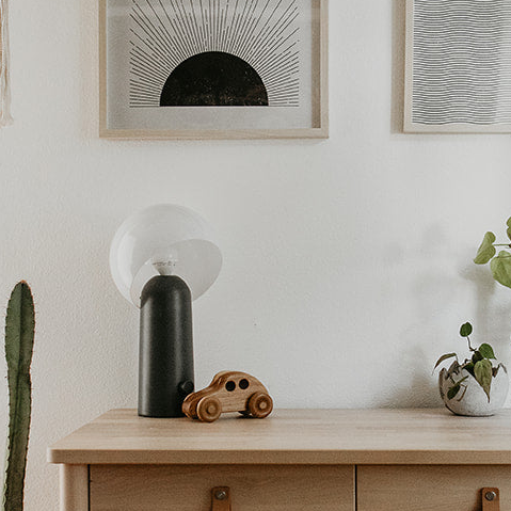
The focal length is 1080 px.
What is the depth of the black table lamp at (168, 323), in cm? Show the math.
Opposite edges: (140, 211), (179, 414)
Physical size ≈ 37.0 cm
Size in the image = sqrt((179 - 140)^2 + (414 - 211)^2) = 207 px
Distance = focal length * physical size / size in the image = 1080 * 37.0 / 207 = 193.0 cm
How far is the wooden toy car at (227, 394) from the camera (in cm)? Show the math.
Opposite edges: (181, 405), (272, 399)
Physical size ≈ 15.4 cm
Size in the image = sqrt((272 - 181)^2 + (405 - 399)^2) = 91 px
Distance = focal length * physical size / size in the image = 1080 * 15.4 / 91 = 182.8 cm
